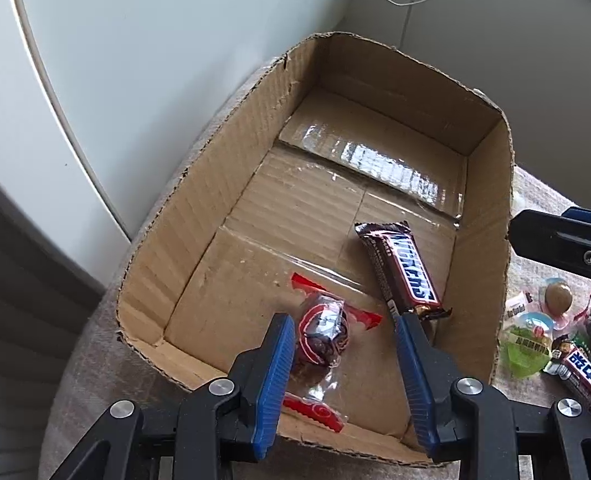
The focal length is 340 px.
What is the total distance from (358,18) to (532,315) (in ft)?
2.08

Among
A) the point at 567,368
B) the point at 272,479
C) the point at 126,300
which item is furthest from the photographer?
the point at 567,368

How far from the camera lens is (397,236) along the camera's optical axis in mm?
206

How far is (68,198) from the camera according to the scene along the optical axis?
0.13m

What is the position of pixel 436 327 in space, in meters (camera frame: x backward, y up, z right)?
(-0.200, -0.057, 0.089)

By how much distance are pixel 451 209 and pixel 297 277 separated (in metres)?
0.13

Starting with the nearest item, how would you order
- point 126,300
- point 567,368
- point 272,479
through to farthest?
point 126,300 < point 272,479 < point 567,368

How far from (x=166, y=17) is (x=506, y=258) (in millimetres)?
231

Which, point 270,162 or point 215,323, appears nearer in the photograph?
point 215,323

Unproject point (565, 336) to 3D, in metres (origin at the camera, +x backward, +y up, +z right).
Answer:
(-0.205, -0.082, 0.217)

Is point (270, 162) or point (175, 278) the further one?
point (270, 162)

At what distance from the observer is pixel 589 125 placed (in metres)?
0.51

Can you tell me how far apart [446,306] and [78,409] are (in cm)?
24.3

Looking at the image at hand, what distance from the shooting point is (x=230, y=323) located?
187mm

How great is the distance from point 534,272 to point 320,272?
0.19 metres

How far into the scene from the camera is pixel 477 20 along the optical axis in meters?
0.47

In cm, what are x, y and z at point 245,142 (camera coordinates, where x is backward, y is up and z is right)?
(-20.2, 5.9, -3.2)

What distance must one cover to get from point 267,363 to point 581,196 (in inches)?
38.32

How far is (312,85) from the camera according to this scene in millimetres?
270

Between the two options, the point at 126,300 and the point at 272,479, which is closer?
the point at 126,300

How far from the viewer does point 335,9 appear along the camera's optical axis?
1.580 feet

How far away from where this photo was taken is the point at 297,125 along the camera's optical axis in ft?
0.83

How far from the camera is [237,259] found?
0.666 feet
